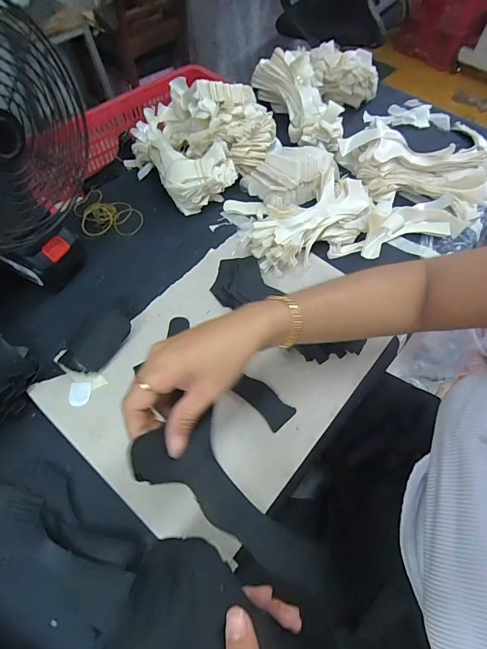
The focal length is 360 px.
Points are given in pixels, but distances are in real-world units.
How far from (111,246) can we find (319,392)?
0.358 m

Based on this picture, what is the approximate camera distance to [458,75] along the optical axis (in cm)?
213.4

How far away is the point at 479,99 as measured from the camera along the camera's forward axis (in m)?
2.089

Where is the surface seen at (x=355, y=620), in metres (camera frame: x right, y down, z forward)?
(0.111, 0.293, 0.356)

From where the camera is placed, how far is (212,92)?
54.2 cm

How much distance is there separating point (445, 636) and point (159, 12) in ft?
7.089

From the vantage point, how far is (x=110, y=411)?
0.401 meters

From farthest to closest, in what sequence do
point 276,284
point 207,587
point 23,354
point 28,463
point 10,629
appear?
point 276,284
point 23,354
point 28,463
point 10,629
point 207,587

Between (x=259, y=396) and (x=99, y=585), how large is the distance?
228 millimetres

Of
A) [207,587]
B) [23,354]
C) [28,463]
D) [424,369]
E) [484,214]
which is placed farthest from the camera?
[424,369]

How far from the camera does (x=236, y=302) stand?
468 millimetres

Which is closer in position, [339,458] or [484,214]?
[339,458]

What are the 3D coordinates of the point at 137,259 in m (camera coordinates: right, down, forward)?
(-0.153, -0.094, 0.518)

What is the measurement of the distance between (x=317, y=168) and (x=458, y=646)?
54.7 centimetres

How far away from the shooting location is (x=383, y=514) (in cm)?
39.4

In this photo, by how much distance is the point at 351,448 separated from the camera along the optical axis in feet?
1.661

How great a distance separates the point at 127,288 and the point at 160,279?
0.048 meters

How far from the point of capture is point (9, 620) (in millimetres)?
308

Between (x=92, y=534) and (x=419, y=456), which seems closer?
(x=92, y=534)

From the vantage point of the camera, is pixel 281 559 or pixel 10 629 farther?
pixel 10 629

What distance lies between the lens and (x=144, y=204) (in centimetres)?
56.5

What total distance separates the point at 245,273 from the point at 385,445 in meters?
0.294

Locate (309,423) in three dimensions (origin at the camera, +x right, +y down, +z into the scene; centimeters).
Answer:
(7.3, 11.1, 40.0)
